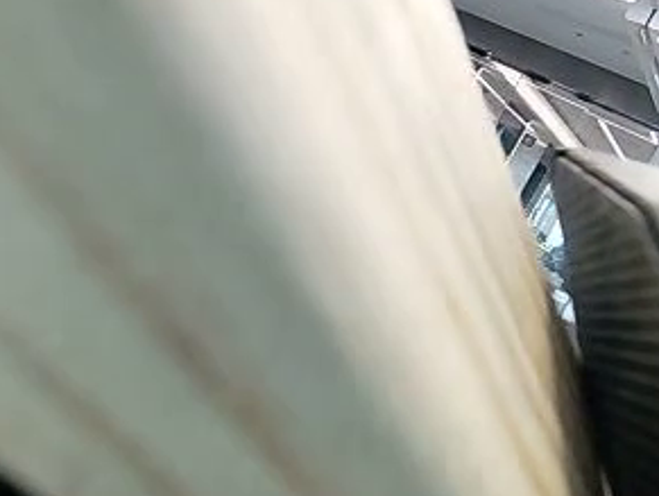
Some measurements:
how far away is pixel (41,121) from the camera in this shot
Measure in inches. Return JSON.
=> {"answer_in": 1.7}
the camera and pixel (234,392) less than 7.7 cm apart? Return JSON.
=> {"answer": true}
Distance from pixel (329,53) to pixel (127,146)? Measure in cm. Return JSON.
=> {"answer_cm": 1.4}
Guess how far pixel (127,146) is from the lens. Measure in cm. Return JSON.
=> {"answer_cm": 4.3}
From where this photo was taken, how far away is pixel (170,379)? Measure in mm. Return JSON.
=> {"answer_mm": 47}
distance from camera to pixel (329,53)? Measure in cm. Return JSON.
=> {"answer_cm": 4.3}
